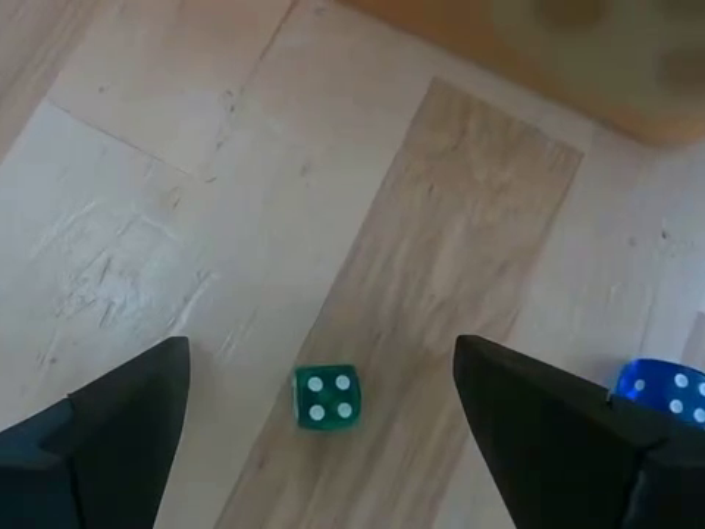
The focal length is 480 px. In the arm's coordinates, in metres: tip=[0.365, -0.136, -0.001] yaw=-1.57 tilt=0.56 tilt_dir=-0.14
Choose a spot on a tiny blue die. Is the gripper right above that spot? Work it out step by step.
Tiny blue die: at (667, 393)
Where the gripper would land: (324, 353)
Gap right in the image ≈ 0.077 m
Gap up in the image ≈ -0.009 m
Image right, in the arm's axes = (cos(yaw), sin(yaw)) = (cos(-1.57), sin(-1.57)) = (0.001, -1.000)
Image up, in the arm's axes = (-sin(yaw), cos(yaw)) = (1.000, 0.001)
Move = gap right × image right + gap up × image up = 0.077 × (0.001, -1.000) + (-0.009) × (1.000, 0.001) = (-0.009, -0.077) m
New position = tip + move = (0.365, -0.136) + (-0.009, -0.077) = (0.356, -0.213) m
Length of the move = √((-0.009)² + (-0.077)²) = 0.078 m
Lined up (within 0.02 m)? 0.078 ≥ 0.02, so no
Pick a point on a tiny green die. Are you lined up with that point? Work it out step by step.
Tiny green die: at (325, 397)
Where the gripper would land: (324, 353)
Gap right in the image ≈ -0.001 m
Gap up in the image ≈ -0.009 m
Image right, in the arm's axes = (cos(yaw), sin(yaw)) = (cos(-1.57), sin(-1.57)) = (0.001, -1.000)
Image up, in the arm's axes = (-sin(yaw), cos(yaw)) = (1.000, 0.001)
Move = gap right × image right + gap up × image up = -0.001 × (0.001, -1.000) + (-0.009) × (1.000, 0.001) = (-0.009, 0.001) m
New position = tip + move = (0.365, -0.136) + (-0.009, 0.001) = (0.356, -0.135) m
Length of the move = √((-0.009)² + 0.001²) = 0.009 m
Lined up (within 0.02 m)? 0.009 < 0.02, so yes
